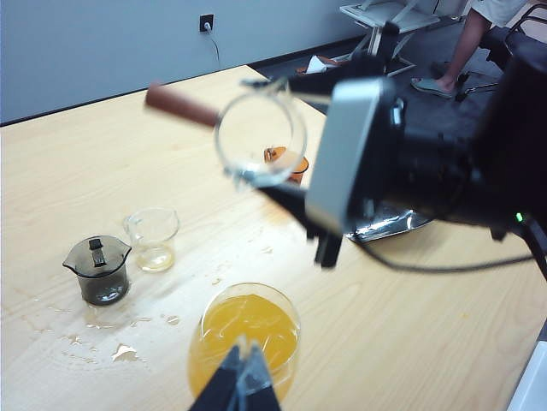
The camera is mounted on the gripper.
Prompt: How far from the surface at (423,20) is the surface at (234,382)?
Response: about 135.8 inches

Prompt: More than 20 inches between the camera and the surface at (194,379)?
Response: no

Prompt: how about the surface at (234,382), is it farther than 2.1 inches from the camera
Response: yes

Prompt: I want to know how far the surface at (448,158) is from the camera.
Response: about 9.6 inches

